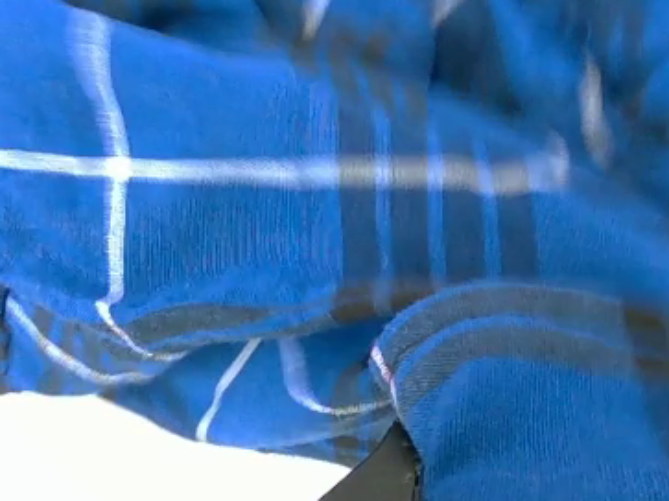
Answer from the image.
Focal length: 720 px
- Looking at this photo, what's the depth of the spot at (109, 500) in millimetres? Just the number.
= 278
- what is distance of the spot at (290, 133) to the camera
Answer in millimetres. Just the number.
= 159
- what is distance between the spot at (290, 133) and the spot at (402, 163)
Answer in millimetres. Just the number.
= 25
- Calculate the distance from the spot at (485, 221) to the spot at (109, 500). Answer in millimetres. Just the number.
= 196
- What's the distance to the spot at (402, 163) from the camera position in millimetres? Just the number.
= 161
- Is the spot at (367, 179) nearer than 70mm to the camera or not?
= no
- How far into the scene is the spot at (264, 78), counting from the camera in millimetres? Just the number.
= 163
